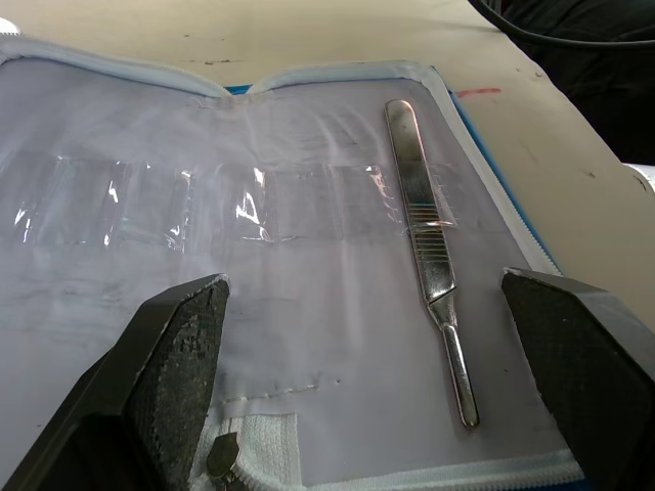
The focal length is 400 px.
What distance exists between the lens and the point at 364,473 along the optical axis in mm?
74

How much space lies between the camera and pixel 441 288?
0.098 m

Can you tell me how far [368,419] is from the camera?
0.080 metres

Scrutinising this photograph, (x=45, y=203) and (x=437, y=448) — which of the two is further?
(x=45, y=203)

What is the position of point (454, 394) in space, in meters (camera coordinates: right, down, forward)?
(0.026, 0.031, 0.083)

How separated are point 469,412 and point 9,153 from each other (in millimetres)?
141

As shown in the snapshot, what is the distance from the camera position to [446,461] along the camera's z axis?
0.075m

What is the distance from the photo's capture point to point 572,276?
108 millimetres

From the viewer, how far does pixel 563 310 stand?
74 mm

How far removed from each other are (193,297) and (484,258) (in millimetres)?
72

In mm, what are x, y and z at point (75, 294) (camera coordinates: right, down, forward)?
(-61, 12, 97)

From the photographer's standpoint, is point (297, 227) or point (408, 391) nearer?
point (408, 391)

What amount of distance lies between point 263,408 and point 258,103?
109mm

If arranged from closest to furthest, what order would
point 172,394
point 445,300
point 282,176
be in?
point 172,394
point 445,300
point 282,176

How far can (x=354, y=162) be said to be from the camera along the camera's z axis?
12.9 centimetres

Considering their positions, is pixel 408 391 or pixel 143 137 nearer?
pixel 408 391

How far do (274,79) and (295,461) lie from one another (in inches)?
5.40

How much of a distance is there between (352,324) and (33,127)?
119 mm

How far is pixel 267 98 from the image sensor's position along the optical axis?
0.152 m

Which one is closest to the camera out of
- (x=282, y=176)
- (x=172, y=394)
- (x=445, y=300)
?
(x=172, y=394)

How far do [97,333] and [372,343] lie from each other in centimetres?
6.2

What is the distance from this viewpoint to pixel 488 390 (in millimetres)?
84

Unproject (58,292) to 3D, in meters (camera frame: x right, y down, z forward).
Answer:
(-0.066, 0.011, 0.097)
